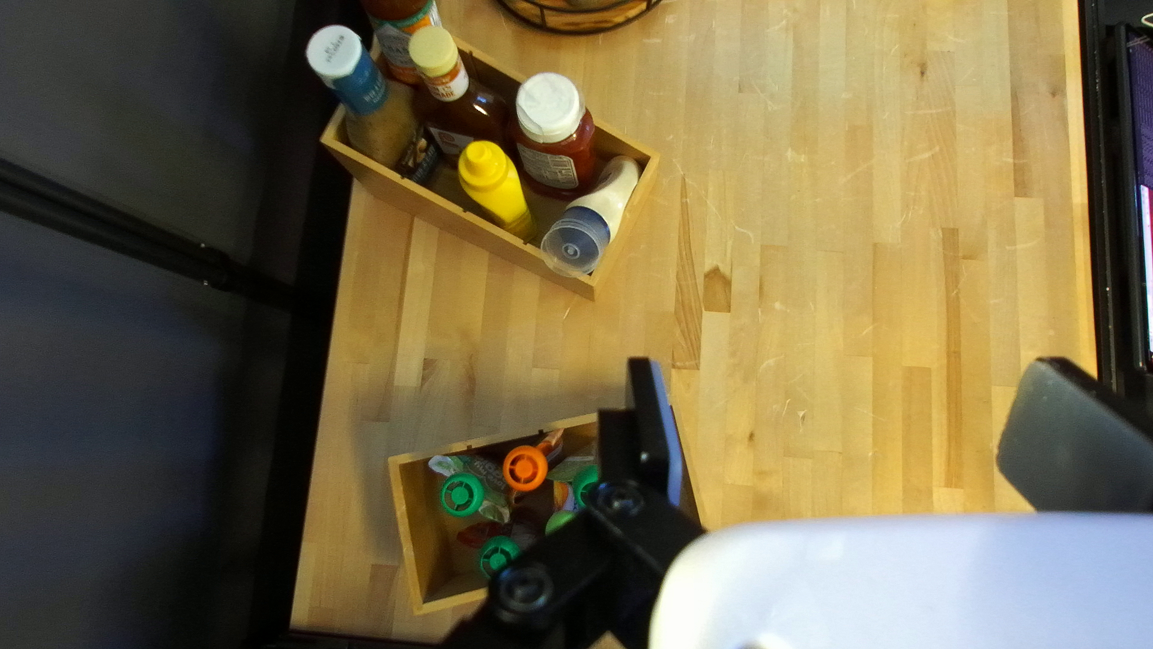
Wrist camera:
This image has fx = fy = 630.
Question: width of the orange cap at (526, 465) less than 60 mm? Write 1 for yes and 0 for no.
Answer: 1

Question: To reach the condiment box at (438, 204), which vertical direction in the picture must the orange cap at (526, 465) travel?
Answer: up

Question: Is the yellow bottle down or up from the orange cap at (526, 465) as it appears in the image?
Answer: up

